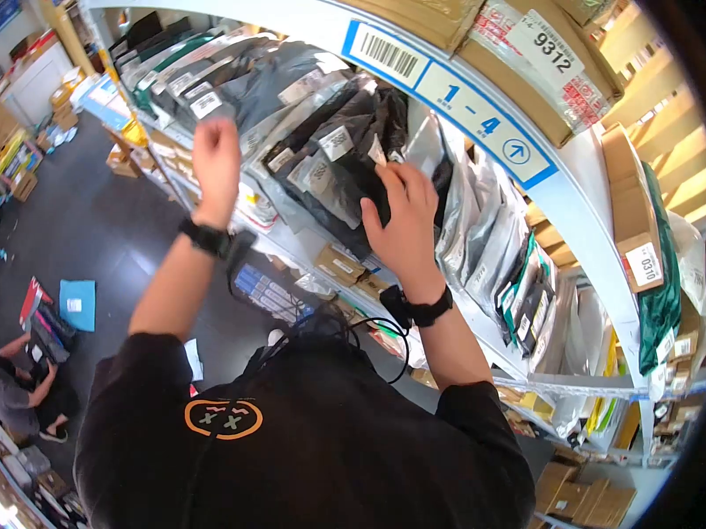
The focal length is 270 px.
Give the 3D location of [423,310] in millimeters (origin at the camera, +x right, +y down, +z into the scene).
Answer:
(98, 62, 360)

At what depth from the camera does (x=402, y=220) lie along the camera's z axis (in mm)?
325

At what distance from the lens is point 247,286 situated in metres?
1.336

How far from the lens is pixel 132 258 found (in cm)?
120.4

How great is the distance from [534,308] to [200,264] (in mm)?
712

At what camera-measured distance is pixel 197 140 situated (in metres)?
0.287

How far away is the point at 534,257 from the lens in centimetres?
61.5

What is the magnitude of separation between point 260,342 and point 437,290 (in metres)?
1.150

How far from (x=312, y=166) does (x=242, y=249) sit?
18.3 cm

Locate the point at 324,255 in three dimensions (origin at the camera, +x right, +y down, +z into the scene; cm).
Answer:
(-7.7, -2.5, 74.1)

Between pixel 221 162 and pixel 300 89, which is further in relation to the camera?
pixel 300 89

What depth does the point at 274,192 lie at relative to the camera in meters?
0.473

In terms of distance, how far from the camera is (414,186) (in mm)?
321

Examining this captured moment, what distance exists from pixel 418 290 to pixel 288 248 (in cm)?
59.8

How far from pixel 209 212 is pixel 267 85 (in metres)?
0.351

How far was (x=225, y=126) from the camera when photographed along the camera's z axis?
0.297 meters

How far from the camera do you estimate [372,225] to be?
1.126ft

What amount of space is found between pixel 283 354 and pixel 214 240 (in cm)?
25.4

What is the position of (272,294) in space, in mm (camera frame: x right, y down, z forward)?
(-418, 157, 1360)

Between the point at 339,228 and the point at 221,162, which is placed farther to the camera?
the point at 339,228
